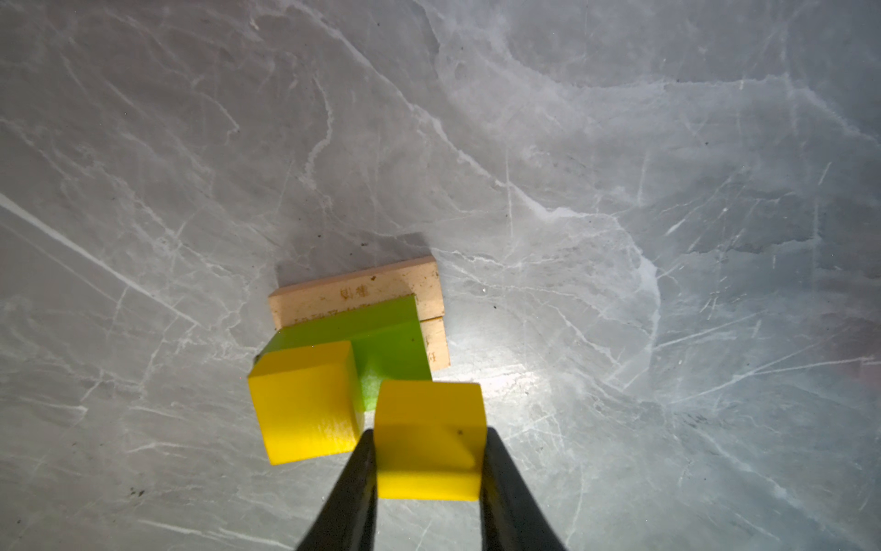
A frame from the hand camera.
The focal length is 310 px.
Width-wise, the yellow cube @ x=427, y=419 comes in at 3.0 centimetres.
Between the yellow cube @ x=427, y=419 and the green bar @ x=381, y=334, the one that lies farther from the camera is the green bar.
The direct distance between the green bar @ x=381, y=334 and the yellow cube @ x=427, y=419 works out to 3.6 centimetres.
